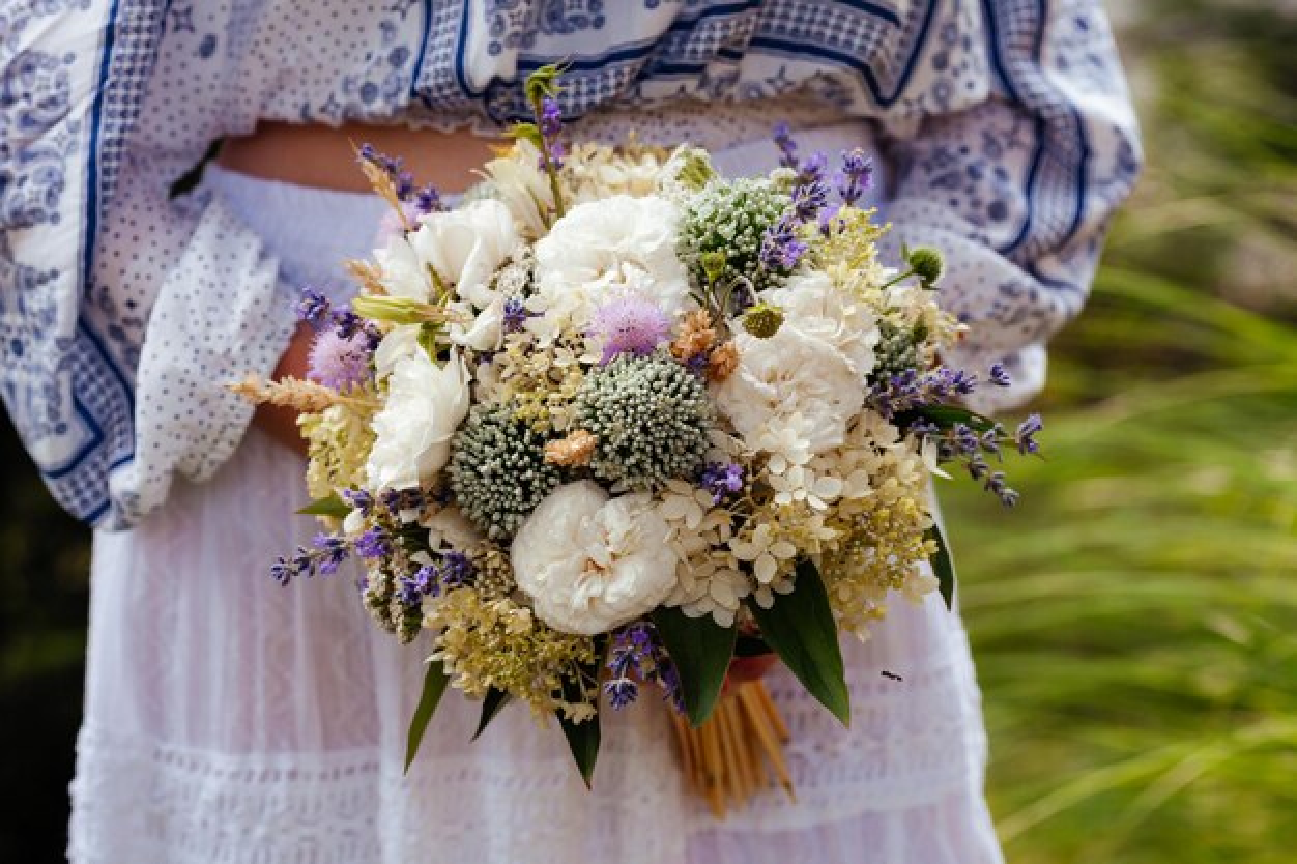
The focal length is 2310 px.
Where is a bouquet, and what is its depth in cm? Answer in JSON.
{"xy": [635, 436], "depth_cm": 92.4}
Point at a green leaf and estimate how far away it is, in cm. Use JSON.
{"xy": [809, 639], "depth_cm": 97.0}
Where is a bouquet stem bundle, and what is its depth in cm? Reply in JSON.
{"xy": [736, 749], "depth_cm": 113.8}
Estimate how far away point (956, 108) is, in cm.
117.4
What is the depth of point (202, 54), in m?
1.13
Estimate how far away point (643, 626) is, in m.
0.96
